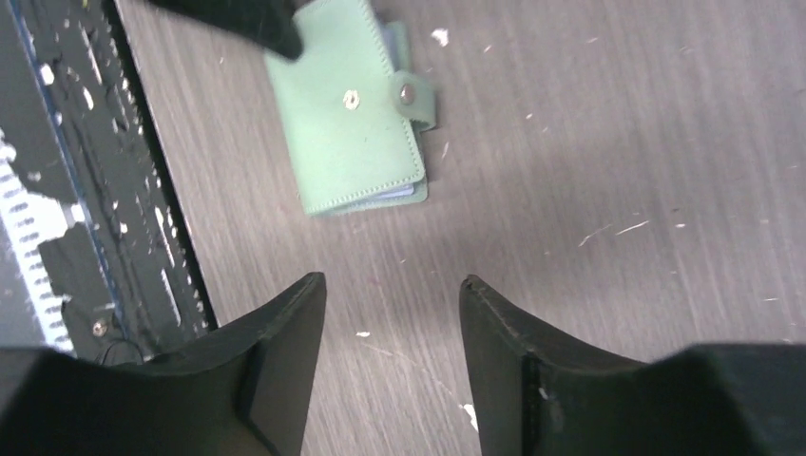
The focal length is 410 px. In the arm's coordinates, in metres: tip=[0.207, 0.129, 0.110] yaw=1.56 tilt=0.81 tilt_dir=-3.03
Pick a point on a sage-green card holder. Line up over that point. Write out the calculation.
Sage-green card holder: pixel (356, 108)
Where the gripper would land: (413, 250)
Error right in the image ≈ -0.027 m
Error up in the image ≈ 0.078 m
Image right, in the arm's axes = (cos(yaw), sin(yaw)) = (cos(1.56), sin(1.56)) = (0.011, 1.000)
Image up, in the arm's axes = (-sin(yaw), cos(yaw)) = (-1.000, 0.011)
Move = error right × image right + error up × image up = -0.027 × (0.011, 1.000) + 0.078 × (-1.000, 0.011) = (-0.078, -0.026) m
Goal = tip + move = (0.207, 0.129) + (-0.078, -0.026) = (0.129, 0.103) m
Distance to move = √((-0.078)² + (-0.026)²) = 0.082 m
Lined up to begin with (within 0.02 m)? 0.082 ≥ 0.02, so no
